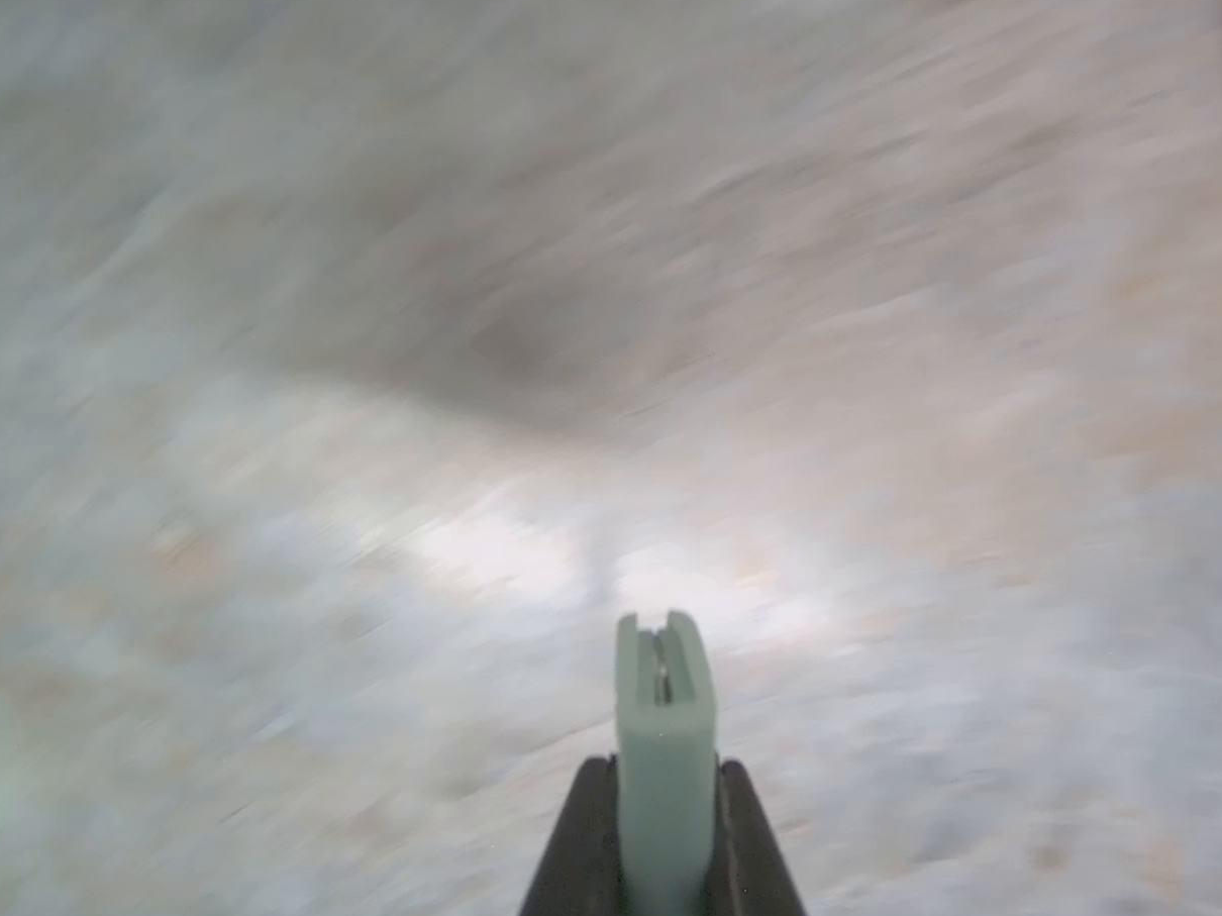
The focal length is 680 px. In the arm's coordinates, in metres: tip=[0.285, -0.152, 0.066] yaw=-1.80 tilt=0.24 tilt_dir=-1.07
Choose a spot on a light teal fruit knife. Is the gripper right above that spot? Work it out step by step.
Light teal fruit knife: at (664, 712)
Spot straight below the gripper: (633, 577)
Error right in the picture ~ -0.005 m, ignoring height (the point only appears right of the landing spot because of the viewpoint)
Error up in the picture ~ 0.025 m, ignoring height (the point only appears below the landing spot because of the viewpoint)
Picture right, in the arm's axes = (cos(yaw), sin(yaw)) = (cos(-1.80), sin(-1.80)) = (-0.227, -0.974)
Picture up, in the arm's axes = (-sin(yaw), cos(yaw)) = (0.974, -0.227)
Move = error right * picture right + error up * picture up = -0.005 * (-0.227, -0.974) + 0.025 * (0.974, -0.227) = (0.025, -0.001) m
New position = tip + move = (0.285, -0.152) + (0.025, -0.001) = (0.310, -0.153) m
Distance to move = sqrt(0.025**2 + (-0.001)**2) = 0.025 m
Lined up (within 0.02 m)? 0.025 >= 0.02, so no
